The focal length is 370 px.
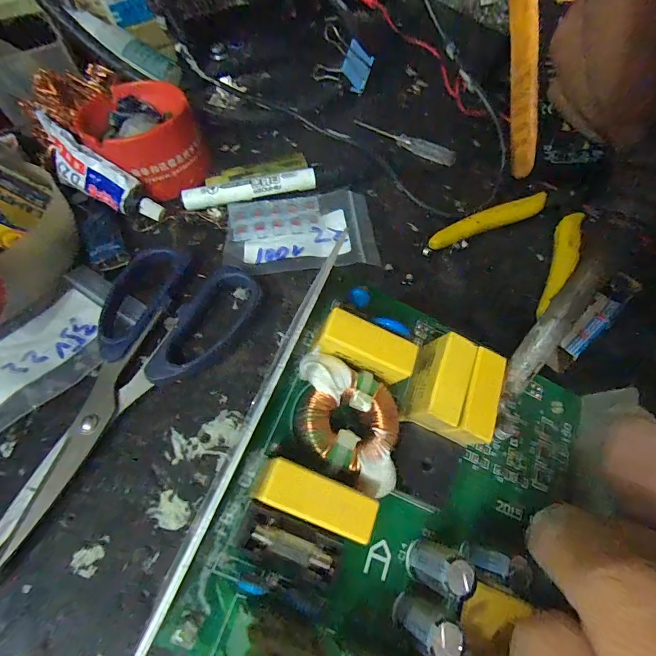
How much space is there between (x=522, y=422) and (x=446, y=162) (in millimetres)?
227

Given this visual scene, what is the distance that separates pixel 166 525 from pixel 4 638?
0.223ft

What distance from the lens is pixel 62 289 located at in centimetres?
23.2

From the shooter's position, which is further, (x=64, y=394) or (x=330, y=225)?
(x=330, y=225)

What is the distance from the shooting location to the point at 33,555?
0.158m

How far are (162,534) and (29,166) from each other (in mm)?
259

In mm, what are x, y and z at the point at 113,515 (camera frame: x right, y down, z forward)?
(-96, 84, 166)

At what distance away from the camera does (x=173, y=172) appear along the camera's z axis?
0.883 feet

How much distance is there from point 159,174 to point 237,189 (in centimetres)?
5.8

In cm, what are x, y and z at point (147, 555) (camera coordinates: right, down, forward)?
(-7.7, 9.7, 15.9)

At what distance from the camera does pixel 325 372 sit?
0.314 feet

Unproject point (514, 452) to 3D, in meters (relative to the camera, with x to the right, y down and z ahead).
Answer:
(0.061, 0.041, 0.121)

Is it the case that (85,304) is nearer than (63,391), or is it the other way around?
(63,391)

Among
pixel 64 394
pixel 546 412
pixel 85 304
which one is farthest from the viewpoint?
pixel 85 304

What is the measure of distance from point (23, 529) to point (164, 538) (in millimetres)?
61

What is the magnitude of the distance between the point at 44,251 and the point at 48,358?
0.246ft

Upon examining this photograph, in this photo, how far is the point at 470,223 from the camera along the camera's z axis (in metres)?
0.242

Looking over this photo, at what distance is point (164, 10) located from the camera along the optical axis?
0.350 m

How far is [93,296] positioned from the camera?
0.229 m

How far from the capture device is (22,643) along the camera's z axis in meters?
0.145

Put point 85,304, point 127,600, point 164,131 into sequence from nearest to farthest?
point 127,600
point 85,304
point 164,131

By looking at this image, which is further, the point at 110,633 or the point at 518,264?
the point at 518,264

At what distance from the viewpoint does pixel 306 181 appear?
0.269 meters
